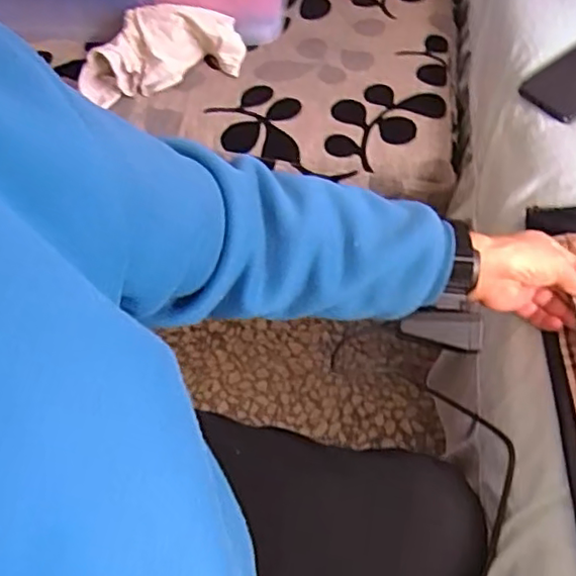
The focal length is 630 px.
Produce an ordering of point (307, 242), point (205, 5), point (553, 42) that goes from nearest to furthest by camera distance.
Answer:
point (307, 242) → point (553, 42) → point (205, 5)

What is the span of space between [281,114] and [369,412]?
50.6 cm

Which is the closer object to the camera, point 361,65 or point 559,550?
point 559,550

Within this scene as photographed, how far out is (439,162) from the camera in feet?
2.551

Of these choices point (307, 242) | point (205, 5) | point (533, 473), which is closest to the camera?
point (307, 242)

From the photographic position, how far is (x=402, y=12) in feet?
2.983

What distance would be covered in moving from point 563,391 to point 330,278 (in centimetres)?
23.2

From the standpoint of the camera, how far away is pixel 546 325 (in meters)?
0.560

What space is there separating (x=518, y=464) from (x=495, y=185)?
0.318 metres

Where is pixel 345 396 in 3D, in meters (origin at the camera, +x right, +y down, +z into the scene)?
(0.097, 0.172, 1.062)

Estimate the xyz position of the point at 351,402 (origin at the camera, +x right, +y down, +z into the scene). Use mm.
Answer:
(107, 181, 1058)

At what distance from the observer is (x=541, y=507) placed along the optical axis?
0.499 metres

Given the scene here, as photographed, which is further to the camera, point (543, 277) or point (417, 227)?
point (543, 277)

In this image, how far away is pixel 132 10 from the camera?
828 millimetres

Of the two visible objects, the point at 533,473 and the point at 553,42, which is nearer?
the point at 533,473

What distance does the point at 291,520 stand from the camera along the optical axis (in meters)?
0.510

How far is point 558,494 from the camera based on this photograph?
0.491 metres

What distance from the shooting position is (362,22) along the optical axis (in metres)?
0.899

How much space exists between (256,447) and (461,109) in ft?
1.813

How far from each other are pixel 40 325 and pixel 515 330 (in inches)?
18.53

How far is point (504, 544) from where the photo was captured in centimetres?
50.9

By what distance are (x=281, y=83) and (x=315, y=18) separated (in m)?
0.152

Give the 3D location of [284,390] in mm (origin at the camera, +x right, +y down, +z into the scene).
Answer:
(-1, 162, 1076)
